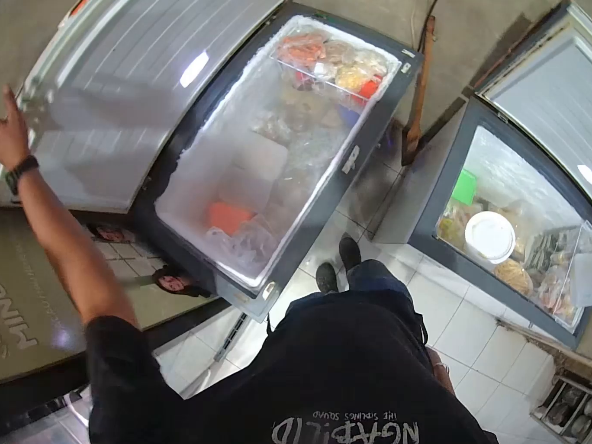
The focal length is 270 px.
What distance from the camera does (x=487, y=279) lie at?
0.679 metres

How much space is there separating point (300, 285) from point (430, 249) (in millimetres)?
794

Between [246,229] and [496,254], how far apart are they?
3.378 ft

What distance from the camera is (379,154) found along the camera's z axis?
1398 millimetres

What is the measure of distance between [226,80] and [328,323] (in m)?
0.825

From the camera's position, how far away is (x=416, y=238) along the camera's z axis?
723mm

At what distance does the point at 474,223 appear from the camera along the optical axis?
0.931 m

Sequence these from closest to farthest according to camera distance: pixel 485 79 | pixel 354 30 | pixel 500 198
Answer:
1. pixel 485 79
2. pixel 354 30
3. pixel 500 198

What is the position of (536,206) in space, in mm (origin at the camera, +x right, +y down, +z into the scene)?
(1133, -69, 872)

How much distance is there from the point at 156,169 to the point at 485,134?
46.30 inches

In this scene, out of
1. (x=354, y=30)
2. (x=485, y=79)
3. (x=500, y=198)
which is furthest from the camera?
(x=500, y=198)

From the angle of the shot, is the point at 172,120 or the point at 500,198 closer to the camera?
the point at 172,120

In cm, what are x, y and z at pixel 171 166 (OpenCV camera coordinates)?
(-43.0, -19.0, 83.0)

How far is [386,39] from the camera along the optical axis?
2.563 ft

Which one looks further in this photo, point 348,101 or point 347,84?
point 348,101

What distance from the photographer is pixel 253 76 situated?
89.1cm

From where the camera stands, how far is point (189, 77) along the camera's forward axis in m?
0.679

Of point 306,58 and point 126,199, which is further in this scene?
point 306,58

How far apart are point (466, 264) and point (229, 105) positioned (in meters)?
0.967

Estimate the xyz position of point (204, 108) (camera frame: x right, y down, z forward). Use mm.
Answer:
(-315, -385, 815)

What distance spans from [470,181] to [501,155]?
0.734ft

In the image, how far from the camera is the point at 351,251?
143.1cm

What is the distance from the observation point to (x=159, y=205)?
0.847 m
